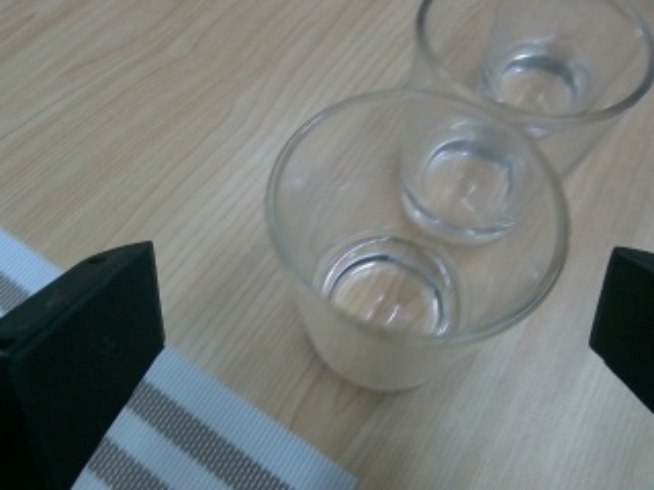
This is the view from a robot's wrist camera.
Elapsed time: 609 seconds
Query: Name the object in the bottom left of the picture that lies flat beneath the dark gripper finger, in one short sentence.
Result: It is a white and light-blue mat with grey stripes.
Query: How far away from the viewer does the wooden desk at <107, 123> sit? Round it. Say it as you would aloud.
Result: Twenty-three centimetres
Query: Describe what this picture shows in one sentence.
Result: Clear glasses stand on a light wood-grain surface beside a striped white and grey mat, with dark gripper fingers at the left and right edges.
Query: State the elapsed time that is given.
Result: 609 seconds
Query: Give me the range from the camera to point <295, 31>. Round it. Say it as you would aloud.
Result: Twenty-six centimetres
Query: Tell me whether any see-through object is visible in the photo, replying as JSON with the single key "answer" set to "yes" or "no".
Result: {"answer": "yes"}
